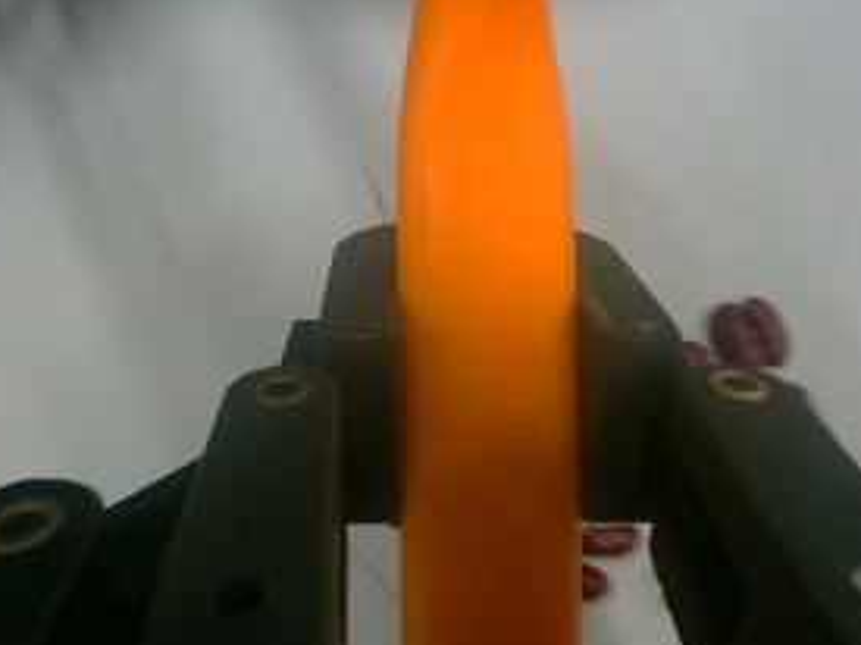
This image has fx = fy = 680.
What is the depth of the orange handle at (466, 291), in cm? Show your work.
Actual span: about 1.8 cm
Endpoints: (402, 292), (574, 290)
Apparent span = sqrt((574 - 402)^2 + (292 - 290)^2) = 172 px
Depth = focal length * actual span / apparent span = 680 * 1.8 / 172 = 7.1 cm
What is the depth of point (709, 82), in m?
0.178
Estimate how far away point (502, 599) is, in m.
0.068
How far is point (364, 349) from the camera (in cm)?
6.4
